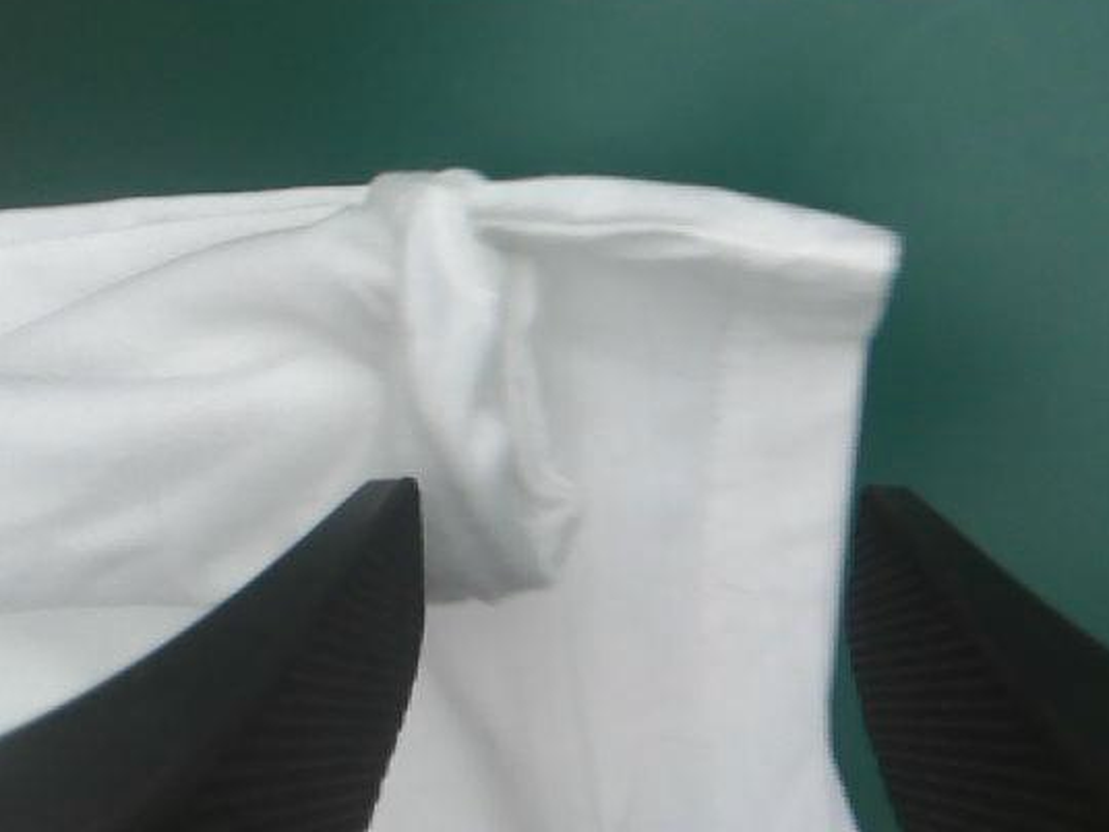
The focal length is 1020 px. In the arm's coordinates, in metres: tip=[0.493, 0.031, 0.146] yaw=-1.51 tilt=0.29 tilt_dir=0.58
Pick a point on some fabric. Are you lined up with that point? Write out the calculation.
Fabric: at (607, 367)
Going straight down, the gripper lands at: (679, 435)
Gap right in the picture: about -0.012 m
Gap up in the picture: about 0.013 m
Picture right, in the arm's axes = (cos(yaw), sin(yaw)) = (cos(-1.51), sin(-1.51)) = (0.061, -0.998)
Picture up, in the arm's axes = (-sin(yaw), cos(yaw)) = (0.998, 0.061)
Move = gap right * picture right + gap up * picture up = -0.012 * (0.061, -0.998) + 0.013 * (0.998, 0.061) = (0.012, 0.013) m
Target = tip + move = (0.493, 0.031) + (0.012, 0.013) = (0.505, 0.044) m
Distance to move = sqrt(0.012^2 + 0.013^2) = 0.018 m
Lined up (within 0.02 m)? 0.018 < 0.02, so yes
